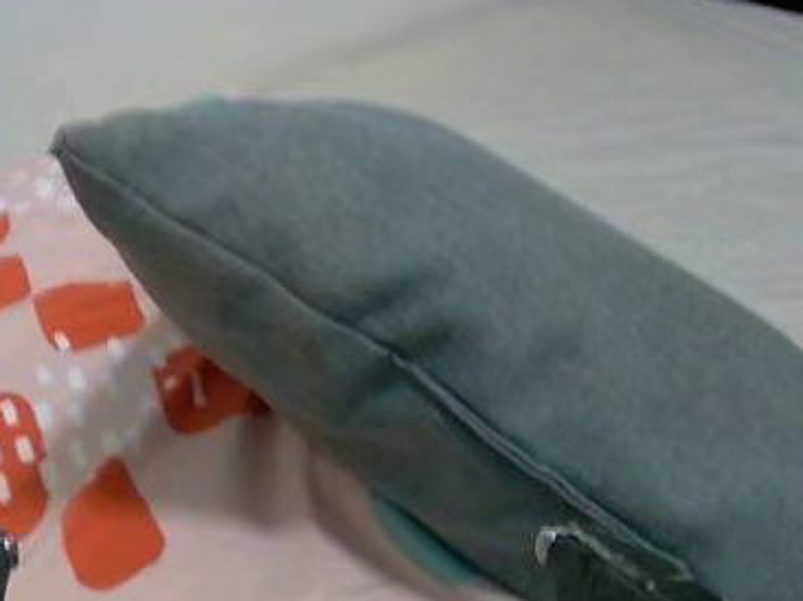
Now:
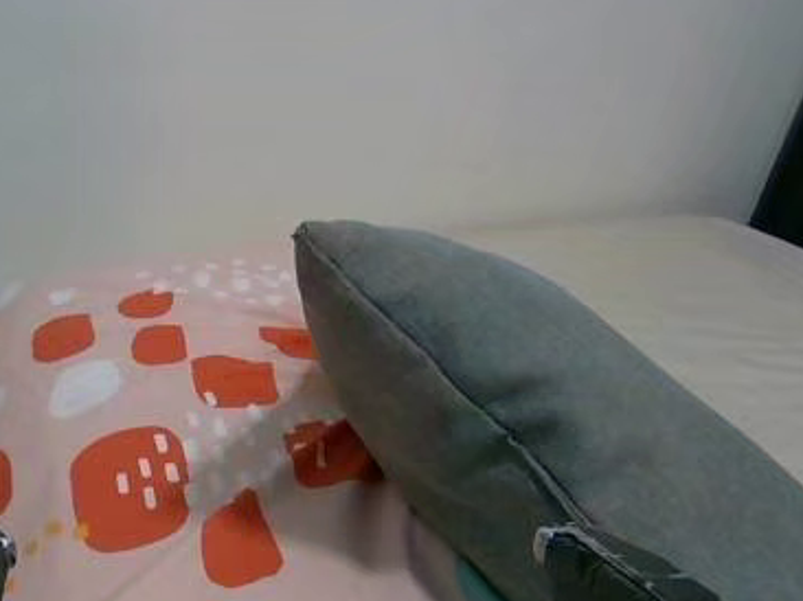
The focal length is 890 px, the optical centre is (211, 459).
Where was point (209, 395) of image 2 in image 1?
[60, 338]
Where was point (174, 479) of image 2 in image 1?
[28, 457]
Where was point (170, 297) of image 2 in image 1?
[5, 218]
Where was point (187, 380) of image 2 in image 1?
[32, 324]
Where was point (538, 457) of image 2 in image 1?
[436, 375]
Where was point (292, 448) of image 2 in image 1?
[164, 387]
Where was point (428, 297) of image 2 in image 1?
[257, 196]
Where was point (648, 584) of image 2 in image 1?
on the gripper
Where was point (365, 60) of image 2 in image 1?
out of view
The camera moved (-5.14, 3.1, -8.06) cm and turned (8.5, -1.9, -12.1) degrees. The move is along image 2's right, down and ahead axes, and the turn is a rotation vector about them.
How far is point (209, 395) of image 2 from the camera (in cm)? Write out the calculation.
Same point in image 1: (60, 338)
Lens distortion: small
With the camera's turn undone = (60, 338) rotated by (-8.5, 1.9, 12.1) degrees = (106, 445)
Disparity in x = 106 - 209 = -103 px
Pixels from centre = 106 - 211 = -105 px
Depth = (focal length · move right - pixels from centre · move ahead) / disparity = (890 · (-5.14) - (-105) · (-8.06)) / (-103) = (-4574.6 - 846.3) / (-103) = -5420.9 / (-103) = 52.6 cm
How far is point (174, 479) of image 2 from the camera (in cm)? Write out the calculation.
Same point in image 1: (28, 457)
Lens distortion: small
With the camera's turn undone = (28, 457) rotated by (-8.5, 1.9, 12.1) degrees = (48, 553)
Disparity in x = 48 - 174 = -126 px
Pixels from centre = 48 - 211 = -163 px
Depth = (focal length · move right - pixels from centre · move ahead) / disparity = (890 · (-5.14) - (-163) · (-8.06)) / (-126) = (-4574.6 - 1313.78) / (-126) = -5888.38 / (-126) = 46.7 cm
